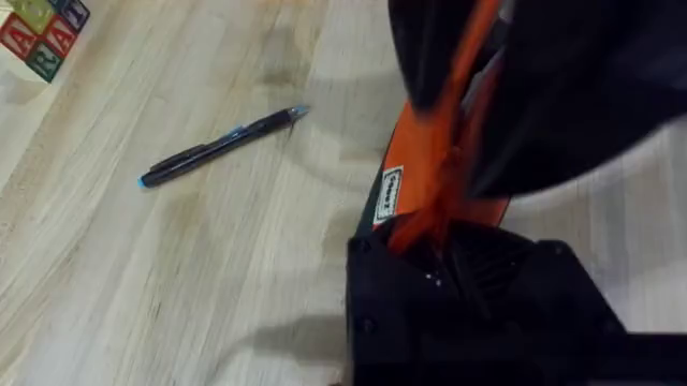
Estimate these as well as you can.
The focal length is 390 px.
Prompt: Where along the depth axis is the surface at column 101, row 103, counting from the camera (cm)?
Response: 35.2 cm

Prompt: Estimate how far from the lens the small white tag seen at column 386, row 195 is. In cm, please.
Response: 22.2 cm

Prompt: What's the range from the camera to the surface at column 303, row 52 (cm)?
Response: 35.5 cm

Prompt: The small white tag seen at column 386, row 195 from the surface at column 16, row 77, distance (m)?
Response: 0.385 m

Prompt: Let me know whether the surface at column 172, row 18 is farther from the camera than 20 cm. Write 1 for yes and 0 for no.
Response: 1

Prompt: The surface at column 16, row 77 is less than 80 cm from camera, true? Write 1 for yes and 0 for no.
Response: 1

